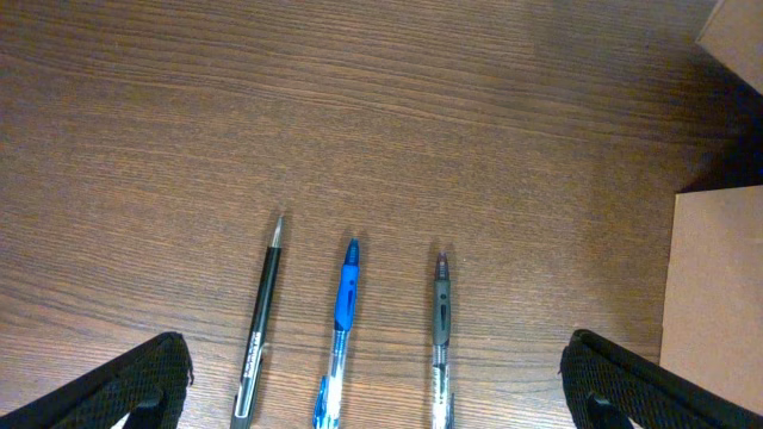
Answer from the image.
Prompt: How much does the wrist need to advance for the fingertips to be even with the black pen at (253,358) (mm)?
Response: 106 millimeters

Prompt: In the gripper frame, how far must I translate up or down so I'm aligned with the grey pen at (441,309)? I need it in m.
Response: Down by 0.089 meters

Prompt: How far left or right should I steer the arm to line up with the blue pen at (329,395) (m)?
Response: Left by 0.033 meters

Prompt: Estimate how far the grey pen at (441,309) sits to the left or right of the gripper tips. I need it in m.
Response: Right by 0.038 meters

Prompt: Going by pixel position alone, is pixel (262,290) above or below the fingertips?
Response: Above

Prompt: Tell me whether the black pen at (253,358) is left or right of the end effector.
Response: Left

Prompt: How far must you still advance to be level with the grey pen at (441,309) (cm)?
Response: 12.4 centimeters

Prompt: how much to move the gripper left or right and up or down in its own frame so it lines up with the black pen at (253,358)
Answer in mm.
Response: Left by 81 millimeters, down by 114 millimeters

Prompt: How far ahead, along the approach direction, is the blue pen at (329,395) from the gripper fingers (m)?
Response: 0.097 meters

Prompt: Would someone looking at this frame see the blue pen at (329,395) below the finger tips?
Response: Yes

